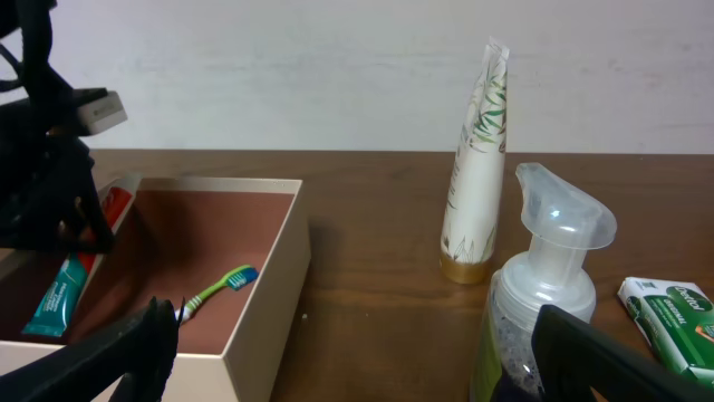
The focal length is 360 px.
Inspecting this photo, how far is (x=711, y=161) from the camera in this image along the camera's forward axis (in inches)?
21.46

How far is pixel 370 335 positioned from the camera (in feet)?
0.968

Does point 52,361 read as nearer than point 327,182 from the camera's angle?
Yes

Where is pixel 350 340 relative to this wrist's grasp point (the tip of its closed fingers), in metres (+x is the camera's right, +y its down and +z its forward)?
(-0.002, 0.079, 0.198)

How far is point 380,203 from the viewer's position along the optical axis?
1.540 ft

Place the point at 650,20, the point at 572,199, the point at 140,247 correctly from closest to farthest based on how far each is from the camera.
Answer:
1. the point at 572,199
2. the point at 140,247
3. the point at 650,20

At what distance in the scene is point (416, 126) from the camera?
0.583m

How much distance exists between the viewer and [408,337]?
293 mm

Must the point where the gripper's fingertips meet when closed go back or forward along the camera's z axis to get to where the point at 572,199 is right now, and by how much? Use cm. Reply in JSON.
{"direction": "forward", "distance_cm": 5.9}

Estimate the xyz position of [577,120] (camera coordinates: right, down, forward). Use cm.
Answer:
(34.5, -12.2, 55.5)

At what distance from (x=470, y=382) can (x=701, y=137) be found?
22.90 inches

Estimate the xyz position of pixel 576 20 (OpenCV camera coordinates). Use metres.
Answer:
(0.301, -0.242, 0.485)

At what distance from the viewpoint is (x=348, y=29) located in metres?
0.517

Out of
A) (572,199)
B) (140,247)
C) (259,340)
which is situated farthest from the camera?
(140,247)

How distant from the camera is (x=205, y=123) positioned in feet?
2.031

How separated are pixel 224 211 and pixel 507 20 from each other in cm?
44.6

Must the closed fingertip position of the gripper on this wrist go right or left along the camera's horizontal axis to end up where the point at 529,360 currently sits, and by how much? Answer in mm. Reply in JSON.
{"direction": "right", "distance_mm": 78}

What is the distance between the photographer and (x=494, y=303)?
0.593 feet

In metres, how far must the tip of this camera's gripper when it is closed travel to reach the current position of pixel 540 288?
0.105

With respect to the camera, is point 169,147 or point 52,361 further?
point 169,147

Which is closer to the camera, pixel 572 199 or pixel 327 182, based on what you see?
pixel 572 199

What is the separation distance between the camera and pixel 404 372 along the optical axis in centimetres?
26.6

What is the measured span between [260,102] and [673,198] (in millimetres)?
597

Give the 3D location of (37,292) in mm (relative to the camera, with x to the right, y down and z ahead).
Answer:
(-238, 70, 270)

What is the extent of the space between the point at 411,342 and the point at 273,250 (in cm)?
13.3

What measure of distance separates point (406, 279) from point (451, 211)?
82 mm

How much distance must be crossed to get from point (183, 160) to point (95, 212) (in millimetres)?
354
